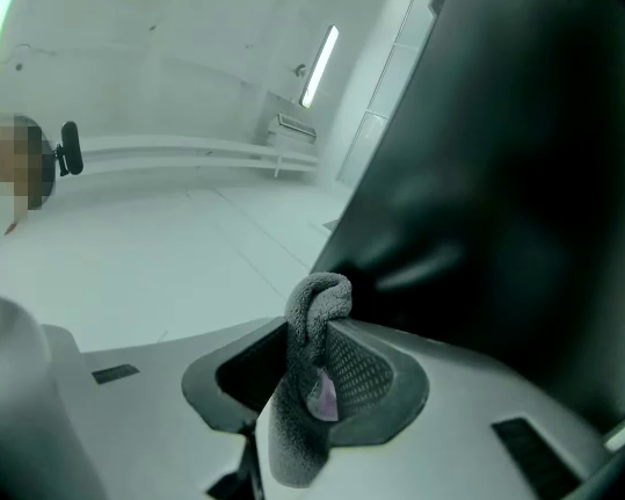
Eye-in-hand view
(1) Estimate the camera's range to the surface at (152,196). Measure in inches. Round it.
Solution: 44 inches
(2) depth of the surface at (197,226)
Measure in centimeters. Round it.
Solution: 110 centimeters
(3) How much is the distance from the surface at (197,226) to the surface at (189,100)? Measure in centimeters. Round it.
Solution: 163 centimeters
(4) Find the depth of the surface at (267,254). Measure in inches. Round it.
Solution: 46 inches
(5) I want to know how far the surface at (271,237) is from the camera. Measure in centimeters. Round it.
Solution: 134 centimeters
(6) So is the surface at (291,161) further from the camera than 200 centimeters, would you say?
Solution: Yes
